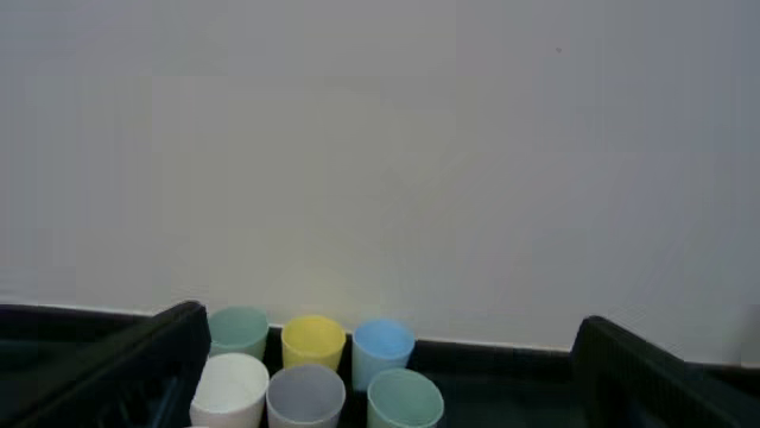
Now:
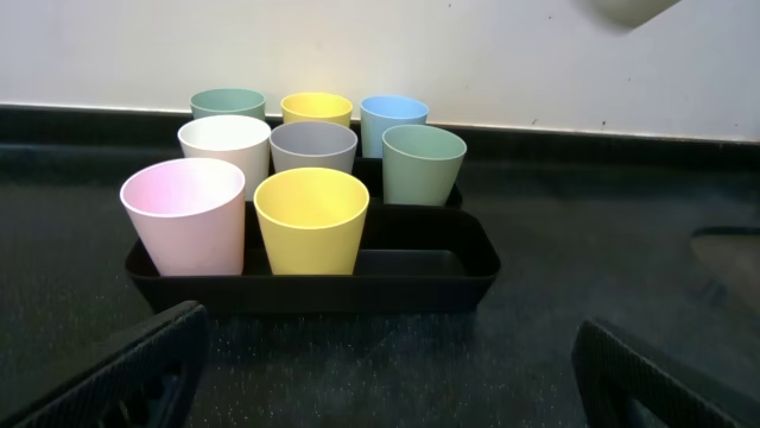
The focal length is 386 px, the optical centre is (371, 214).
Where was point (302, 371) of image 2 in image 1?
out of view
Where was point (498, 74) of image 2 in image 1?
[479, 306]
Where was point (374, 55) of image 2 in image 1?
[369, 286]
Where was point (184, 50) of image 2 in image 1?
[203, 274]
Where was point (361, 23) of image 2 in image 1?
[359, 262]
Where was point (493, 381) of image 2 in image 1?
out of view
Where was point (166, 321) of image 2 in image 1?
on the gripper
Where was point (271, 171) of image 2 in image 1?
[263, 422]
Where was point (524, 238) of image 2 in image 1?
out of view
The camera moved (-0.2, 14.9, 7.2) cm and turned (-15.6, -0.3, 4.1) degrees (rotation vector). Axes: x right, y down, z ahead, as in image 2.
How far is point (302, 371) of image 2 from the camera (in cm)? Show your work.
Match in image 1: out of view, so can't triangulate
Estimated depth ≈ 25.0 cm
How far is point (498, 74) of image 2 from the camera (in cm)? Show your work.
Match in image 1: (479, 306)
Lens distortion: small
Corrected for the turn = (479, 306) rotated by (15.6, 0.3, -4.1) degrees = (481, 192)
Disparity in y = 192 - 74 = 118 px
Pixels from centre = 192 - 214 = -22 px
Depth = (focal length * move down - pixels from centre * move ahead) / disparity = (386 * 14.9 - (-22) * 7.2) / 118 = (5751.4 - (-158.4)) / 118 = 5909.8 / 118 = 50.1 cm
